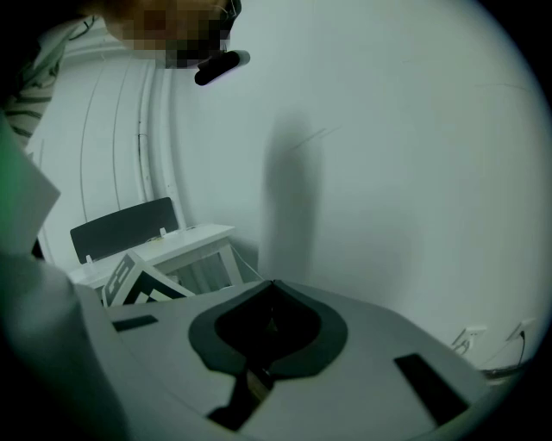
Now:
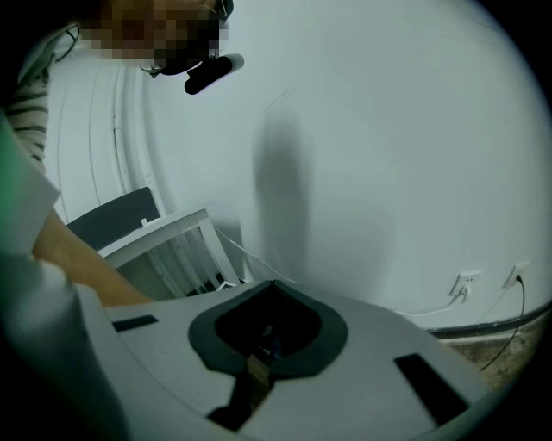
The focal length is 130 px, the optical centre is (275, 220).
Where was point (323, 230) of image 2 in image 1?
[343, 276]
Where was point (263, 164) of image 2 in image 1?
[289, 202]
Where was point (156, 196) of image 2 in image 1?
[177, 208]
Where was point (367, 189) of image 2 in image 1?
[394, 248]
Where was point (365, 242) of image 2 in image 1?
[381, 293]
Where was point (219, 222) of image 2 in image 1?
[236, 241]
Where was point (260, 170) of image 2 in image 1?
[284, 207]
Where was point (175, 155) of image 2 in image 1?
[198, 168]
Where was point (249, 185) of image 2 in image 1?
[272, 218]
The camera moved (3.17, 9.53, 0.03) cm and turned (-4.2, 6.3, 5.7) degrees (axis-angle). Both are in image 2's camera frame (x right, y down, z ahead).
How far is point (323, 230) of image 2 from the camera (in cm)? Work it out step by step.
Match in image 1: (343, 276)
Lens distortion: too large to triangulate
Depth ≈ 39.7 cm
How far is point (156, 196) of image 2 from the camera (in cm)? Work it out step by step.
Match in image 1: (177, 208)
Lens distortion: too large to triangulate
Depth ≈ 70.8 cm
